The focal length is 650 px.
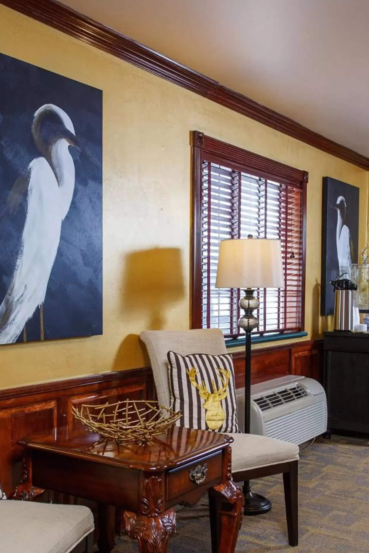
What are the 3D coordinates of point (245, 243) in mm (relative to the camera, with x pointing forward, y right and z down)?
(3445, 321, -174)

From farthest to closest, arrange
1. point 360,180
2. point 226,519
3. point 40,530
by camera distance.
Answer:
point 360,180 > point 226,519 > point 40,530

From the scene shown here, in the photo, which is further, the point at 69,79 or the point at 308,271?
the point at 308,271

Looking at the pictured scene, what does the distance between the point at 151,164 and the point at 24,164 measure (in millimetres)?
973

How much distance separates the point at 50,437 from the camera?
8.40ft

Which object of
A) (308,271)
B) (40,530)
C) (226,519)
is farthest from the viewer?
(308,271)

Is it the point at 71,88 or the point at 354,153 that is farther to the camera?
the point at 354,153

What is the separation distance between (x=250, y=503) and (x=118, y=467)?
152 cm

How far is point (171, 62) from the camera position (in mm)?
3568

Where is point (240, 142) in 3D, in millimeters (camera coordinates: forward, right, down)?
(4389, 369, -888)

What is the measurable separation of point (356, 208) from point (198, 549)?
4.15 m

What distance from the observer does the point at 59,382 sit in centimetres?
288

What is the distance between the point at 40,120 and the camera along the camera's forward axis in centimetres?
279

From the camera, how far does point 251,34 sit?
3.23 m

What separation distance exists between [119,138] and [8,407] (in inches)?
57.9

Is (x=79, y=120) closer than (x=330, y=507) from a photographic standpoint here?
Yes

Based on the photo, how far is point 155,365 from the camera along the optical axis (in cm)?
318

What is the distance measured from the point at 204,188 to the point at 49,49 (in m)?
1.44

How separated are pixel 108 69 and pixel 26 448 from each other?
1872 mm

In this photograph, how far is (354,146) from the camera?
592 cm

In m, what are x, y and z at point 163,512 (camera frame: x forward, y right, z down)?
(2.18, -0.07, 0.81)

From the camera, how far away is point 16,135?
267 cm

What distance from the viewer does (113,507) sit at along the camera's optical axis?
2809 millimetres
